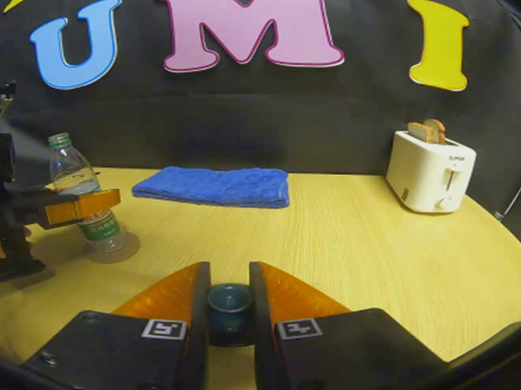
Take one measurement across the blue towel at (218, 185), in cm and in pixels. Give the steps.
Actual size ≈ 32.6 cm
Edge pixels: (138, 183), (288, 188)
Size in the image = √((288 − 138)² + (188 − 183)²) = 150 px
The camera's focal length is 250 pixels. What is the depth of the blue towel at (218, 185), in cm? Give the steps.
Depth = focal length × actual size ÷ size in the image = 250 × 32.6 ÷ 150 = 54.3 cm
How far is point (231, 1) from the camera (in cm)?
40.5
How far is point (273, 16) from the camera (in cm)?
41.0
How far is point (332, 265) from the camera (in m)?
0.300
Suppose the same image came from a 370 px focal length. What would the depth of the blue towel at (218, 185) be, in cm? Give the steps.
Depth = focal length × actual size ÷ size in the image = 370 × 32.6 ÷ 150 = 80.4 cm
